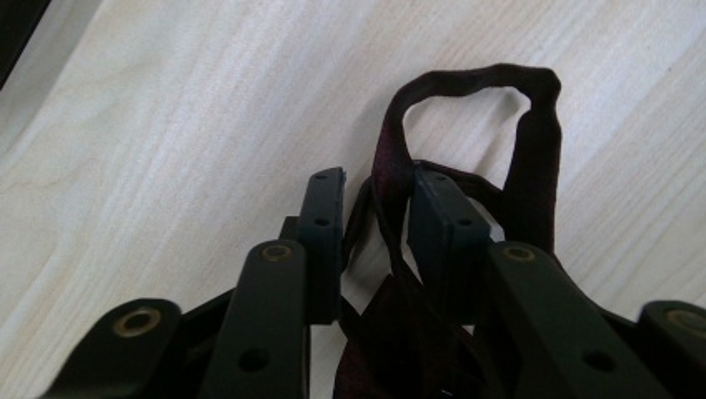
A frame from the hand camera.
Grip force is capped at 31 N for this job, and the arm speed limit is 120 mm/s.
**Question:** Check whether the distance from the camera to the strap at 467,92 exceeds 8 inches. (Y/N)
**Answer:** N

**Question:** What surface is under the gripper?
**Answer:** light wood-look surface

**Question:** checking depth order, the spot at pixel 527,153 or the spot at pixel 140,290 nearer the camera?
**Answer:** spot at pixel 527,153

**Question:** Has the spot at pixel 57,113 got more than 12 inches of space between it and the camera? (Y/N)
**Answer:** N

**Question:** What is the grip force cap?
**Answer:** 31 N

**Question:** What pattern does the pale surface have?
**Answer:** streaky wood grain

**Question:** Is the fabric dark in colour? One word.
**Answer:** yes

